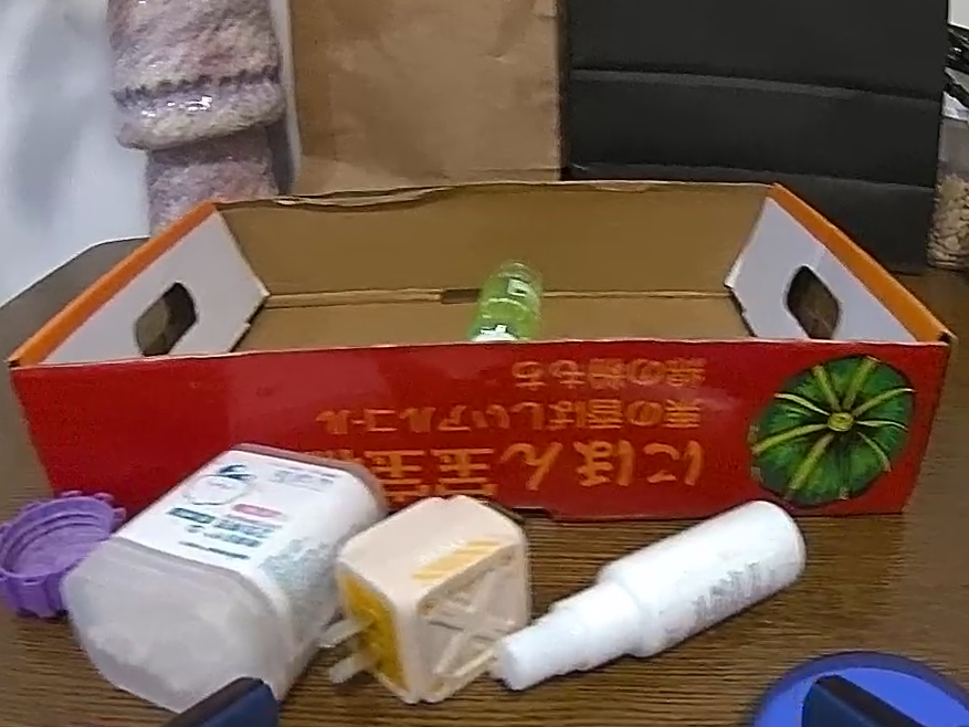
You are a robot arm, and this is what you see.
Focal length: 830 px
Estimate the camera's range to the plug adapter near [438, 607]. About 0.206 m from the camera.
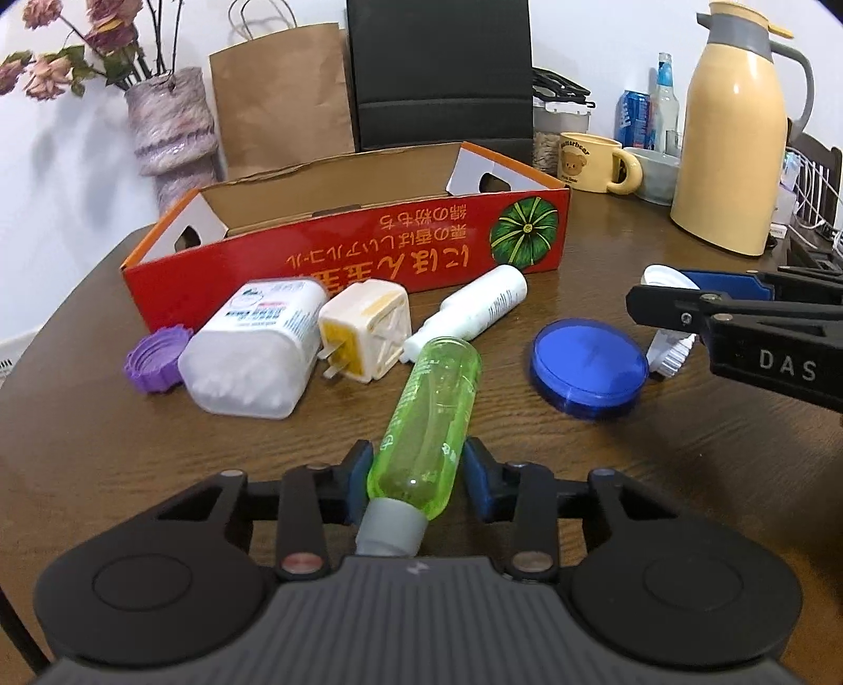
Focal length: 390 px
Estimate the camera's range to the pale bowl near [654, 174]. About 0.441 m from the camera.
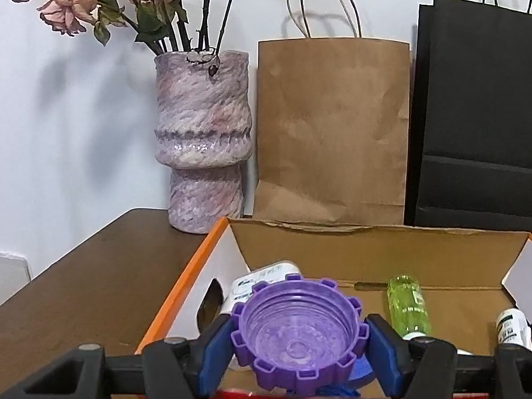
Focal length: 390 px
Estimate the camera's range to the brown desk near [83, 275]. About 0.399 m from the camera.
